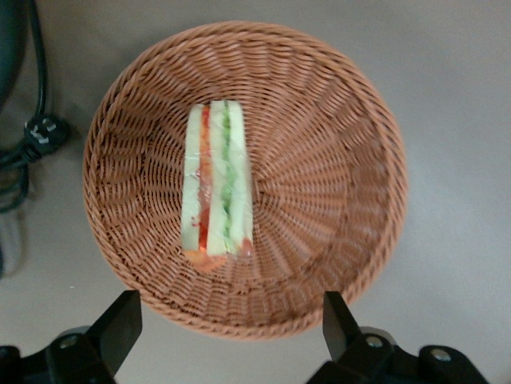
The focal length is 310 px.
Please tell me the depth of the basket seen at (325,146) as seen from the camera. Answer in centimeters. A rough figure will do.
30
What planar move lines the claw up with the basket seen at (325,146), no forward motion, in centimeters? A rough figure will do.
8 to the right, 8 up
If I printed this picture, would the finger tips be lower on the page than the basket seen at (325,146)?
yes
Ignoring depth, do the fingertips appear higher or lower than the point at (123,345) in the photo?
higher
